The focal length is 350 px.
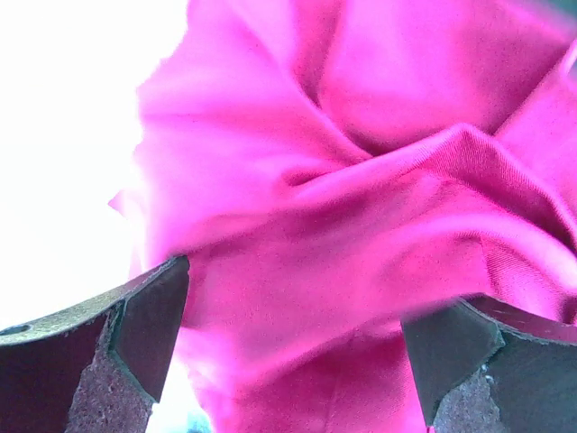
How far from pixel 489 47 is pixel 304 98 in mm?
63

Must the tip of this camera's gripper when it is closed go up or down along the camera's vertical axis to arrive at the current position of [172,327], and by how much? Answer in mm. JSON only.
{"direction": "down", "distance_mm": 22}

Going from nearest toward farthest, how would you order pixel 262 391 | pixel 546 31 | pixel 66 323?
pixel 66 323 → pixel 546 31 → pixel 262 391

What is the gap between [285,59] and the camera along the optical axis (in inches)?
5.14

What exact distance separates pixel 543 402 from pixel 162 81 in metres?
0.154

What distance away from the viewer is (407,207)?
0.400ft

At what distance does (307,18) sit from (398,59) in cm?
3.6

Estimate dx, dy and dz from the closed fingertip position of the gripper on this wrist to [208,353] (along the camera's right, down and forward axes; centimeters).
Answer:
(-3.5, 4.0, 0.3)

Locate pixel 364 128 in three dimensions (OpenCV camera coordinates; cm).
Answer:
(2.7, -3.4, 13.3)

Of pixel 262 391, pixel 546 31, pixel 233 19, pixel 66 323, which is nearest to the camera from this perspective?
pixel 66 323

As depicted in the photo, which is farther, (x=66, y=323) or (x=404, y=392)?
(x=404, y=392)

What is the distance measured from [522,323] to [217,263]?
107 millimetres

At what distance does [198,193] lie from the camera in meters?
0.137

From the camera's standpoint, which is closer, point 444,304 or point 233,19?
point 444,304

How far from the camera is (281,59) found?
0.130 meters

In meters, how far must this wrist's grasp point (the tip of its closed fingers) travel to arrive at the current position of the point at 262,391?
0.064

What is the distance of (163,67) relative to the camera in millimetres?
143

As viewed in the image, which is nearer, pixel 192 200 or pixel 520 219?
pixel 520 219

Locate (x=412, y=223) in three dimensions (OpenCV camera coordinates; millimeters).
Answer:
(40, 2, 120)

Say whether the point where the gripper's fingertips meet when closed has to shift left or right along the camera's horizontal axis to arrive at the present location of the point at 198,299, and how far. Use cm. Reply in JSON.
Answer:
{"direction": "left", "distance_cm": 3.8}

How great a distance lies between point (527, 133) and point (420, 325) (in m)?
0.070

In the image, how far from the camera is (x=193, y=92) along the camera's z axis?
5.44 inches

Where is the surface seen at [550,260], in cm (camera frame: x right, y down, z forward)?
(8.2, 1.4, 11.2)

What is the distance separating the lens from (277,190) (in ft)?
0.429

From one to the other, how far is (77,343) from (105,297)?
28mm

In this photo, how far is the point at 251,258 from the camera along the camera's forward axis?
5.60 inches

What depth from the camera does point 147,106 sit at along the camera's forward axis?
0.476ft
